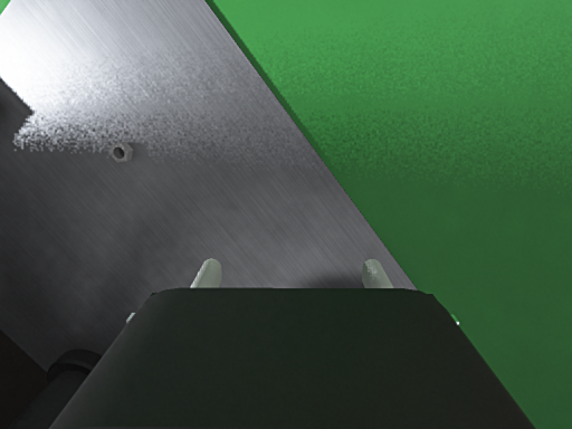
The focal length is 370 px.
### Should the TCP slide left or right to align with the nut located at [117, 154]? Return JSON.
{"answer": "left"}

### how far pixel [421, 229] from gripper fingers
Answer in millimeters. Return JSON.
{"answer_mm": 179}

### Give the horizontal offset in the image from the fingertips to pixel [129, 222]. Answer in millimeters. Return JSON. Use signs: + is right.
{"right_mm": -160}

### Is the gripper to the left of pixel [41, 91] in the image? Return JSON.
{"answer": false}

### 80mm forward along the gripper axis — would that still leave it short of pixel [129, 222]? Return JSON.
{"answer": true}

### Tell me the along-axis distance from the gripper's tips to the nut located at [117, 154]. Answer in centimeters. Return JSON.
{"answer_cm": 16.4}

